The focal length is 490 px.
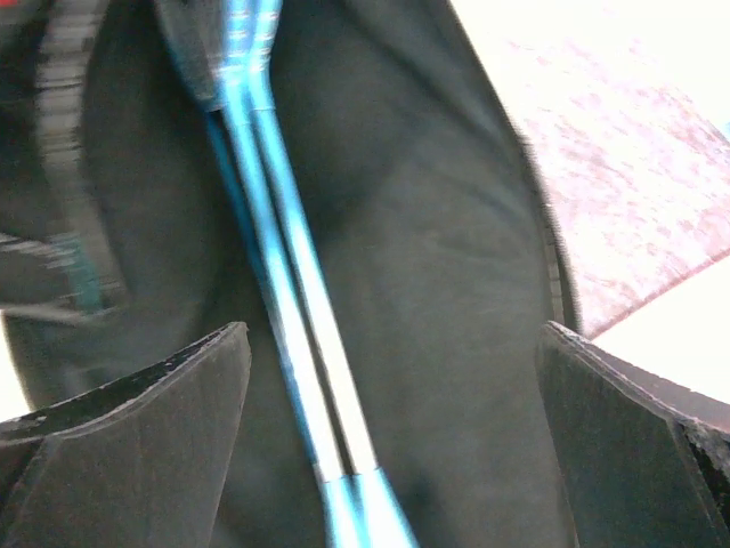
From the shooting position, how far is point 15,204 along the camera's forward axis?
5.79 inches

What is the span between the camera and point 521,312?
1.168 ft

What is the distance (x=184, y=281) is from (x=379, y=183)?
0.481 ft

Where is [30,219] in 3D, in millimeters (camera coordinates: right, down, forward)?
(-99, -16, 152)

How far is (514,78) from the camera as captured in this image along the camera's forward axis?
418 millimetres

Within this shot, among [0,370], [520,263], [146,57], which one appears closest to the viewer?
[0,370]

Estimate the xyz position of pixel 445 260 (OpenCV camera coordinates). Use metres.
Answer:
(0.059, -0.009, 0.354)

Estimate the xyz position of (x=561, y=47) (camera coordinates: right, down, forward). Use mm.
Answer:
(181, -207, 438)

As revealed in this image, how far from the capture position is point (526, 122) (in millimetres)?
408

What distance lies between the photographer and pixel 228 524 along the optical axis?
0.945ft

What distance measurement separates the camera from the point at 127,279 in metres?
0.302

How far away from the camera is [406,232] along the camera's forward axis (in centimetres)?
35.1

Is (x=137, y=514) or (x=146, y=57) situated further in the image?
(x=146, y=57)

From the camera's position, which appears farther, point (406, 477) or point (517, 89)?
point (517, 89)

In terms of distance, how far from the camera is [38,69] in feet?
0.423

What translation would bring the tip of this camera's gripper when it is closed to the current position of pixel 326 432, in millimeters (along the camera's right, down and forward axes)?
(-32, 81, 159)

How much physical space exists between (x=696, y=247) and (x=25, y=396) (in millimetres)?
510

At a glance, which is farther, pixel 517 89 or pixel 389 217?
pixel 517 89

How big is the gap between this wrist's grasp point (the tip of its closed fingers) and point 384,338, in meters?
0.183

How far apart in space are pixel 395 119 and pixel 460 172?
2.47 inches

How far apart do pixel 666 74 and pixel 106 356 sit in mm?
534

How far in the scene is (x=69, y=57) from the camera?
131 mm

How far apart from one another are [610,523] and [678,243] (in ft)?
1.317

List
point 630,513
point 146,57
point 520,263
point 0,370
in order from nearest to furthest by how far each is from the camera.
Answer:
point 630,513
point 0,370
point 146,57
point 520,263

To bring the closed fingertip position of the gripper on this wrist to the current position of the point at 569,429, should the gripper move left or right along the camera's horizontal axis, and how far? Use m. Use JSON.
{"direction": "right", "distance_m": 0.041}

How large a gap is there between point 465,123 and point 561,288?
0.146m

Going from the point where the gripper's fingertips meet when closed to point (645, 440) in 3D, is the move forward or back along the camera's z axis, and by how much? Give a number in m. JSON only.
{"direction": "back", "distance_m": 0.070}
